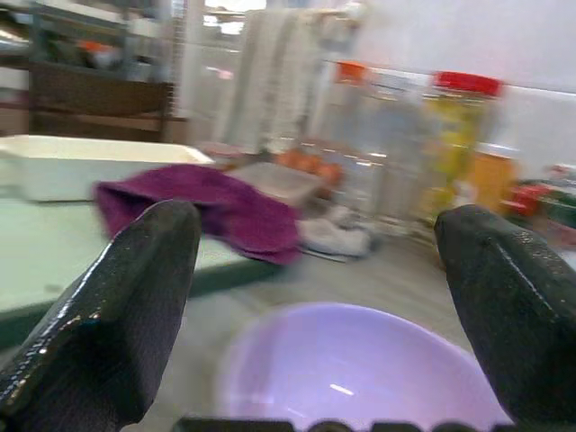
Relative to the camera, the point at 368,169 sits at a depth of 61 cm.
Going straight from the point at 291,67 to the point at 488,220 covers 88 cm.
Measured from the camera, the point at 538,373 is 6 cm away.
